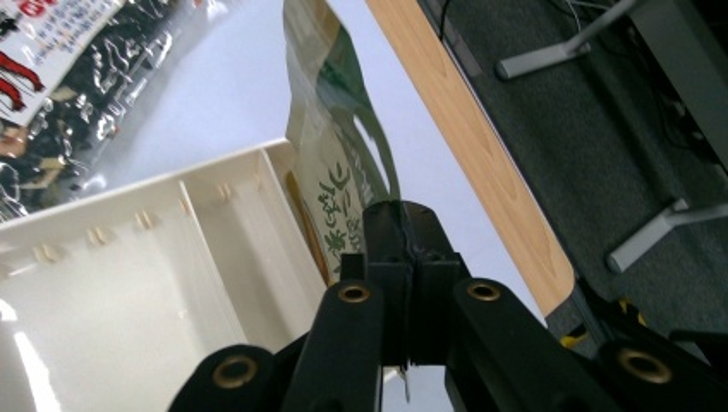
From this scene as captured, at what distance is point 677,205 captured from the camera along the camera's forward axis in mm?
1441

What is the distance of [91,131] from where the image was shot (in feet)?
0.74

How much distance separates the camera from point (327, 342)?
0.189 ft

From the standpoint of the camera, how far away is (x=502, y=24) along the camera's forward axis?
1.41m

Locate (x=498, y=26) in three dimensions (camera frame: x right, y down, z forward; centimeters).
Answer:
(51.2, -68.0, 140.5)

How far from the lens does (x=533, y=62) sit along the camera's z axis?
1.37 m

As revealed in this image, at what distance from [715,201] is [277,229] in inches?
80.42

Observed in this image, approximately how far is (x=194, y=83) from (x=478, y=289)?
27.0 cm

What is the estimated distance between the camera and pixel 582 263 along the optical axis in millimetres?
1254

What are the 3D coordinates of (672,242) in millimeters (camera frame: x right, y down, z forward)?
(1189, 142, 1427)

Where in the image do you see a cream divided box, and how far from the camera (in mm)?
(129, 284), 224 mm

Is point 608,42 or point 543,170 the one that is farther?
point 608,42

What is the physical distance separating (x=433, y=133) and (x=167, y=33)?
8.75 inches

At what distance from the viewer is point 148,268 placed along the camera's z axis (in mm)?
229

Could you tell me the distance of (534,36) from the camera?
1459 mm

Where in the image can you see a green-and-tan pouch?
(339,172)

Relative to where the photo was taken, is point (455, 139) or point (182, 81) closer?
point (182, 81)

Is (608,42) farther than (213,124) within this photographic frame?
Yes

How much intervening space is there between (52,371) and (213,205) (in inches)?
4.87
